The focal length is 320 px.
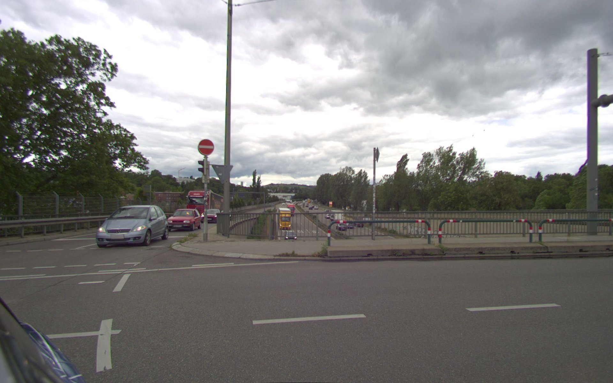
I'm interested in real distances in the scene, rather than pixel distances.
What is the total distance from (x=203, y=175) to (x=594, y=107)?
1658cm

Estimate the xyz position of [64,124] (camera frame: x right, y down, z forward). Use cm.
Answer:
(-1553, -418, 2085)

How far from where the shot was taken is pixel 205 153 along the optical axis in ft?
40.2

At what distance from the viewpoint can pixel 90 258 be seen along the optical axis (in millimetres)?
9225

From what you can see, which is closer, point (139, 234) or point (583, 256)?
point (583, 256)

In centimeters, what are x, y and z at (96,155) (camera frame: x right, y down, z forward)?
(-1520, -253, 2357)

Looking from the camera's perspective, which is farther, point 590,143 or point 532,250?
point 590,143

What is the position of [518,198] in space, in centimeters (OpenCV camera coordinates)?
(3563, 125, 5242)

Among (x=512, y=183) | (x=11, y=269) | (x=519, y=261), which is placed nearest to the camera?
(x=11, y=269)

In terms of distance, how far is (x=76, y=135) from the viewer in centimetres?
2232

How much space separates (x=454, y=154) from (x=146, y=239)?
75846 mm

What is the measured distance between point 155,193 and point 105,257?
81.2ft

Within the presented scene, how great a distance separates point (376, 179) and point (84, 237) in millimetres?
15252

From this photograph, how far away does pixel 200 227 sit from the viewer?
23.6 meters

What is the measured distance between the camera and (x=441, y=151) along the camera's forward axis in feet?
260

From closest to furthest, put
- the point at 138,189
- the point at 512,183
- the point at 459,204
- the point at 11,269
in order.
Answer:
the point at 11,269
the point at 138,189
the point at 512,183
the point at 459,204

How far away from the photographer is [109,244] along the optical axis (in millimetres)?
12374

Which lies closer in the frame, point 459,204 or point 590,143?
point 590,143

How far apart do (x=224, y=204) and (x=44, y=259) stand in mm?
7657

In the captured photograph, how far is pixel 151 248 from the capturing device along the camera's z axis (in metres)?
11.6

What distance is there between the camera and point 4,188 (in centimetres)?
1766

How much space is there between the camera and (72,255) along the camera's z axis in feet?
32.9

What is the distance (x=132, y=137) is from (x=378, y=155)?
2751 centimetres
